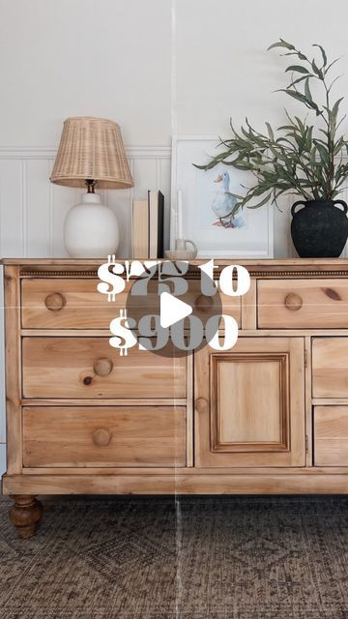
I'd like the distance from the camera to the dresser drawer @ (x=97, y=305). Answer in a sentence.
That's 2.45 metres.

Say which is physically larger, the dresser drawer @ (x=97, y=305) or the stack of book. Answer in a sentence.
It'd be the dresser drawer.

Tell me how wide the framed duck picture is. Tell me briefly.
Probably around 0.35 metres.

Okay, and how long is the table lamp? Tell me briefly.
close to 0.45 metres

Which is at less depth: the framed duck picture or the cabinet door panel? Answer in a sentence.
The cabinet door panel is nearer.

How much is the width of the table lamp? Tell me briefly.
Around 0.26 metres across.

